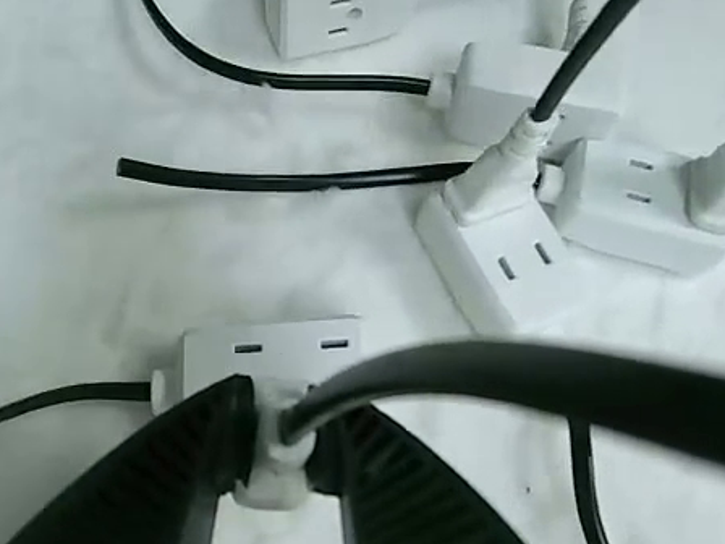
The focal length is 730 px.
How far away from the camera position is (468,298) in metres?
0.21

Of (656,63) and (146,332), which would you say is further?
(656,63)

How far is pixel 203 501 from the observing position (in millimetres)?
105

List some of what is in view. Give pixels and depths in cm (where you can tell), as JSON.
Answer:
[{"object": "white adapter block", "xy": [521, 83], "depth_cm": 21.8}, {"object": "white two-prong plug", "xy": [267, 480], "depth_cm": 12.6}, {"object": "white outlet block", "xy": [271, 347], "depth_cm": 17.9}, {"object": "loose cord", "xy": [271, 182]}, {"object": "open-faced outlet", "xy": [342, 2], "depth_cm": 23.2}]

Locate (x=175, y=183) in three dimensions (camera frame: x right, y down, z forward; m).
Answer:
(-0.052, -0.025, 0.201)

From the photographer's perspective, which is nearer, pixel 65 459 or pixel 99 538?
pixel 99 538

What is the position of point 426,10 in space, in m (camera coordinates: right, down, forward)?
(0.022, -0.092, 0.264)

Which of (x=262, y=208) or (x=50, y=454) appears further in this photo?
(x=262, y=208)

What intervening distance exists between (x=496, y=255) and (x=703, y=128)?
10.4cm

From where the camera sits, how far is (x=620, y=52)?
26.3cm

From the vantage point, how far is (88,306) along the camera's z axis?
0.20 m

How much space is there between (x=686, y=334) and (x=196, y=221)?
0.487ft

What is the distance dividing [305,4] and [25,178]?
3.92 inches

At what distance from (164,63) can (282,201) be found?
0.07m

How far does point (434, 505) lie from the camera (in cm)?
9.9

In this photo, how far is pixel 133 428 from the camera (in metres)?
0.19

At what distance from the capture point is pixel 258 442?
0.13 metres

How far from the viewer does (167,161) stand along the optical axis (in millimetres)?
224
